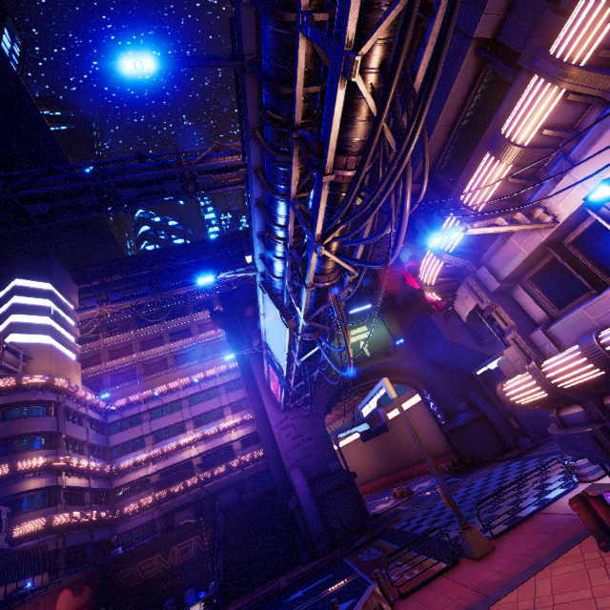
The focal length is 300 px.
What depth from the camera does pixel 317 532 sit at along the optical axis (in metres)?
22.7

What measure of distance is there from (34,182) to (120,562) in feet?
109

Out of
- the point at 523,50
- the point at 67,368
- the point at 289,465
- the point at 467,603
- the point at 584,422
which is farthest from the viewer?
the point at 67,368

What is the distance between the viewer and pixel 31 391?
1144 inches

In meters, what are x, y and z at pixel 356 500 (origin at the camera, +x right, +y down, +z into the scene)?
(4.28, 16.13, 25.12)

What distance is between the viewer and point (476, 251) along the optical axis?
9.52 meters

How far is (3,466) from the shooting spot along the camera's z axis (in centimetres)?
2436

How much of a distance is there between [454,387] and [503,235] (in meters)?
27.2

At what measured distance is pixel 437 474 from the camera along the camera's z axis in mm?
12742

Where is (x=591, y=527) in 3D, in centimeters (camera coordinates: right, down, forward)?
(645, 501, 687)

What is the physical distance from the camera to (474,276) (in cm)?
929

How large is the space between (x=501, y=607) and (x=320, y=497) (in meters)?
19.1

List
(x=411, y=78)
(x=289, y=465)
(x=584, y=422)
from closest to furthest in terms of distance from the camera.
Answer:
(x=411, y=78)
(x=584, y=422)
(x=289, y=465)

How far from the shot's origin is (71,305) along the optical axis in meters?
41.9

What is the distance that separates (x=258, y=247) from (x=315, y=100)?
25.3 feet

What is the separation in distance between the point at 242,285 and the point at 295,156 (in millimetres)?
25965

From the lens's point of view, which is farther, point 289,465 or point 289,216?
point 289,465

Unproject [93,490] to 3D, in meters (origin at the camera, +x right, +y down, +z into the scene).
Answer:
(-22.39, 19.66, 32.34)

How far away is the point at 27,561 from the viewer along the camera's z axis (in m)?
21.3

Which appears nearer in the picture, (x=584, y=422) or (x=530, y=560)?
(x=584, y=422)

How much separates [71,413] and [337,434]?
92.0 feet

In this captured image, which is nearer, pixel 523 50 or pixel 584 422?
pixel 523 50

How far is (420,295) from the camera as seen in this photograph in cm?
3747
